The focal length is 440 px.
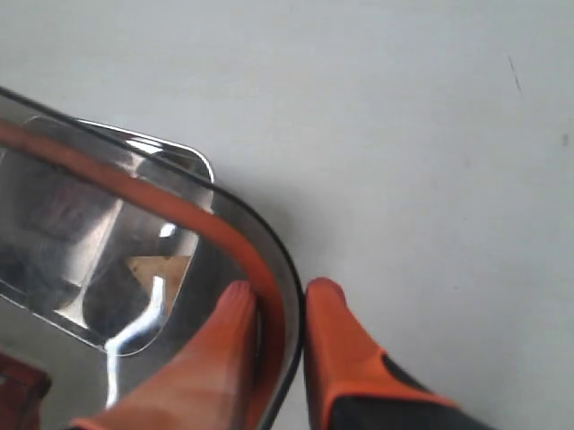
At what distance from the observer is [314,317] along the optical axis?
3.83 inches

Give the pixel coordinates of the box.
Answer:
[108,259]

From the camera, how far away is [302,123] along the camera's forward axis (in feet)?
1.170

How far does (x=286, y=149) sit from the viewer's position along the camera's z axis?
35.6cm

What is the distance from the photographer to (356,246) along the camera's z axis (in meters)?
0.311

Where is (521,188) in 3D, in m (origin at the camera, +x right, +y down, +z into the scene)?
(0.148, -0.005, 0.280)

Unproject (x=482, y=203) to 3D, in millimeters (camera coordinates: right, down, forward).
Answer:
(127, 5, 286)

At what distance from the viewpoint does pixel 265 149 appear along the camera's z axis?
0.364 metres

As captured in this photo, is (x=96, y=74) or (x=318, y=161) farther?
(x=96, y=74)

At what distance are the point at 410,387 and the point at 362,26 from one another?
33.6cm

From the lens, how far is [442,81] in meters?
0.319

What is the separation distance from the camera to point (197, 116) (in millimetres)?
402

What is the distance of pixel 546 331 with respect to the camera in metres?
0.254

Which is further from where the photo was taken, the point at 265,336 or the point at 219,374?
the point at 265,336

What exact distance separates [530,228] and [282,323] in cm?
21.9

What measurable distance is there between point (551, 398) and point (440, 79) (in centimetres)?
21.2

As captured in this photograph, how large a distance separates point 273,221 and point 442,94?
154 millimetres

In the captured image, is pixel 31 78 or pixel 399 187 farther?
pixel 31 78
